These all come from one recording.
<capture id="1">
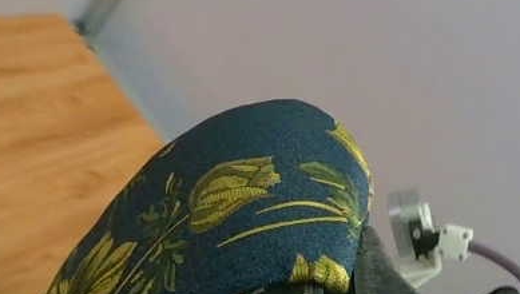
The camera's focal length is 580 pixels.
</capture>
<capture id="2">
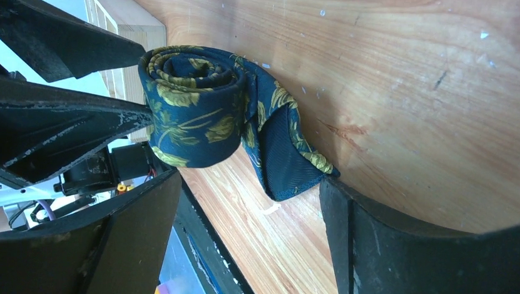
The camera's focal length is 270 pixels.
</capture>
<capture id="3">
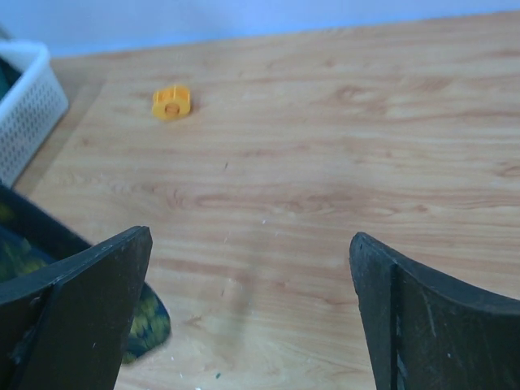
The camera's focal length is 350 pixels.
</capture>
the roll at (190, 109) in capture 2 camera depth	5.7 inches
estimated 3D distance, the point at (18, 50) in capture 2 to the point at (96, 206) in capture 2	6.0 inches
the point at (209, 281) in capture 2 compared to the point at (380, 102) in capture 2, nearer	The point at (380, 102) in capture 2
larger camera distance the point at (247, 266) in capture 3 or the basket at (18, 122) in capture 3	The basket at (18, 122) in capture 3
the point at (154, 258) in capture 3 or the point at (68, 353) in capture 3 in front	The point at (68, 353) in capture 3
